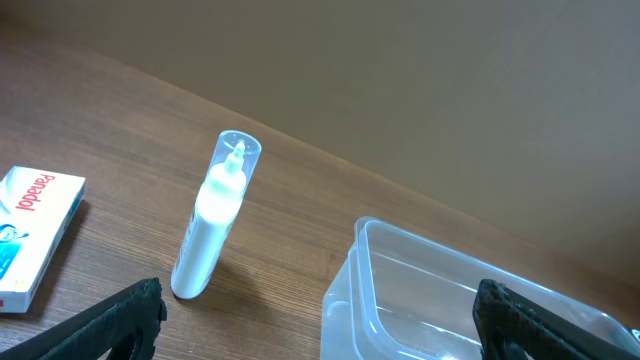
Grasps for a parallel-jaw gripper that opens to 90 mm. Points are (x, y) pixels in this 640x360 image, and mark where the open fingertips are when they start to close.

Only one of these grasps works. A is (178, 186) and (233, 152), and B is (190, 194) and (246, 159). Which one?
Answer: B

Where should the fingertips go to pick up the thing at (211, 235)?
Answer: [[179, 164], [272, 194]]

